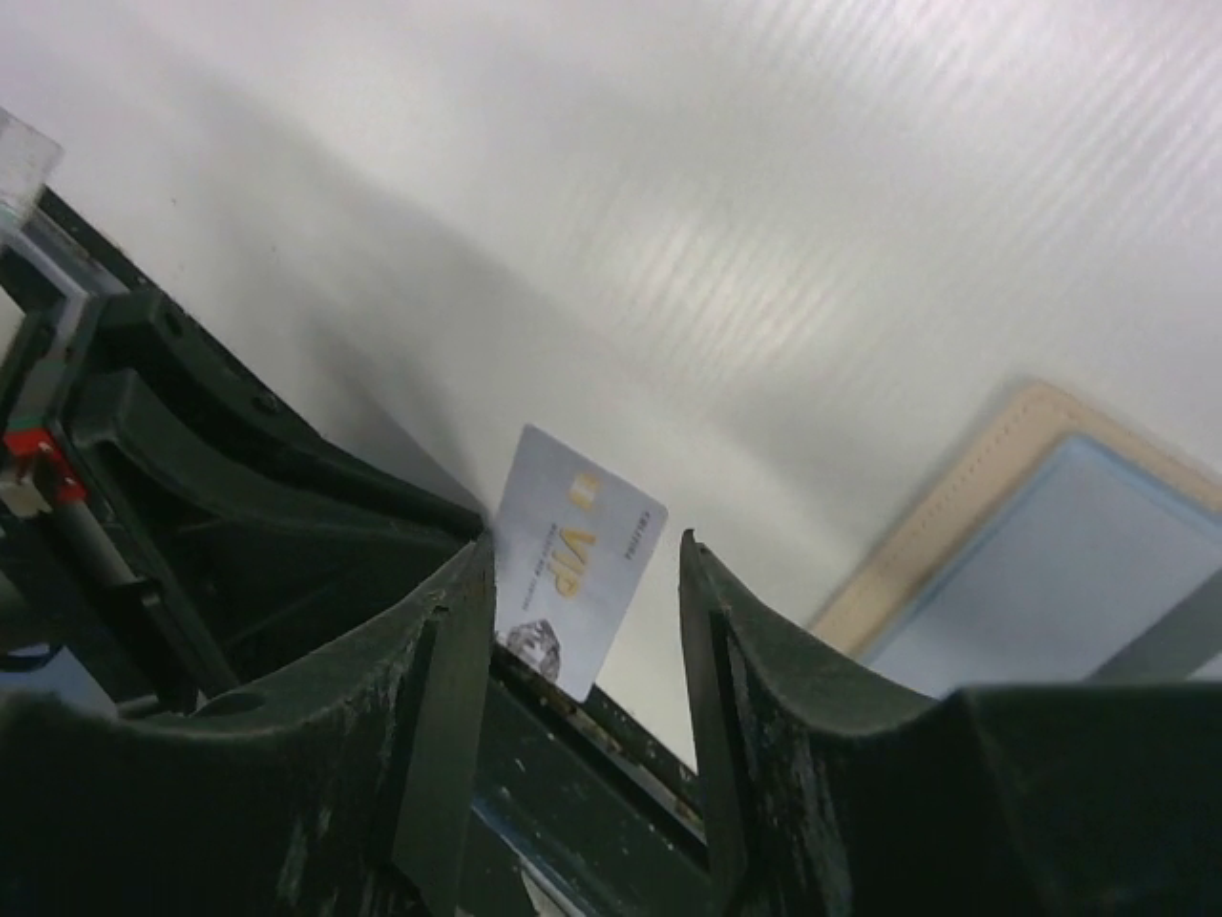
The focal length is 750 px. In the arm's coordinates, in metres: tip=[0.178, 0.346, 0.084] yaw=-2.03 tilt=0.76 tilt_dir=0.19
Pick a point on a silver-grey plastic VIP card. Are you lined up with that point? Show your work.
Silver-grey plastic VIP card: at (575, 530)
Where the gripper would land if lowered straight down: (718, 469)
Gap right in the picture ~ -0.048 m
Gap up in the picture ~ -0.027 m
Picture right, in the arm's axes = (cos(yaw), sin(yaw)) = (cos(-2.03), sin(-2.03)) = (-0.443, -0.896)
Picture up, in the arm's axes = (-sin(yaw), cos(yaw)) = (0.896, -0.443)
Move = gap right * picture right + gap up * picture up = -0.048 * (-0.443, -0.896) + (-0.027) * (0.896, -0.443) = (-0.003, 0.055) m
Target = tip + move = (0.178, 0.346) + (-0.003, 0.055) = (0.175, 0.401) m
Length of the move = sqrt((-0.003)**2 + 0.055**2) = 0.055 m
Lined up (within 0.02 m)? 0.055 >= 0.02, so no
